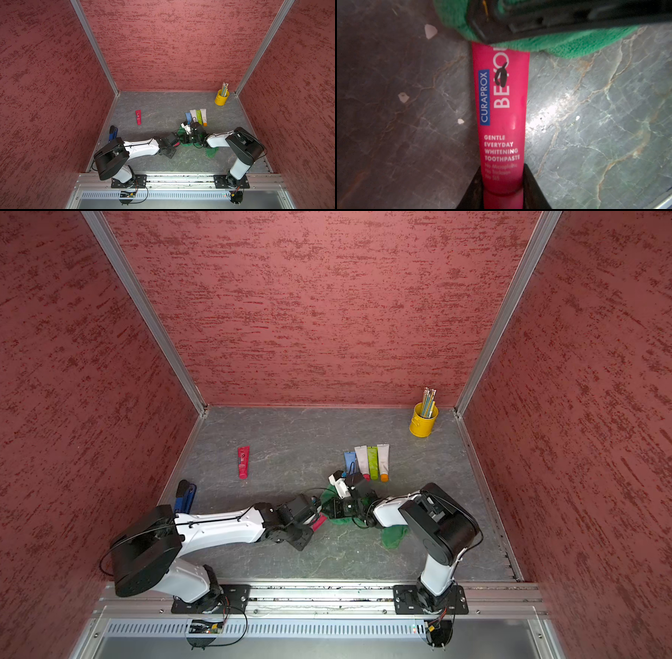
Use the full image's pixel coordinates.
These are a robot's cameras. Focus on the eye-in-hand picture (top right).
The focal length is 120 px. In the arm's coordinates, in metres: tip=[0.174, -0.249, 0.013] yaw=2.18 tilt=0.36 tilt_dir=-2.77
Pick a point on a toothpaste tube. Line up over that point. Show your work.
Toothpaste tube: pixel (500, 117)
Spot straight below the gripper: (503, 170)
Error right in the image ≈ -0.004 m
Error up in the image ≈ 0.045 m
Image right, in the arm's axes = (cos(yaw), sin(yaw)) = (cos(2.18), sin(2.18)) = (-0.572, 0.820)
Image up, in the arm's axes = (-sin(yaw), cos(yaw)) = (-0.820, -0.572)
Move = error right × image right + error up × image up = -0.004 × (-0.572, 0.820) + 0.045 × (-0.820, -0.572) = (-0.035, -0.029) m
New position = tip + move = (0.174, -0.249) + (-0.035, -0.029) = (0.139, -0.278) m
Distance to move = √((-0.035)² + (-0.029)²) = 0.045 m
Lined up already (within 0.02 m)? 0.045 ≥ 0.02, so no
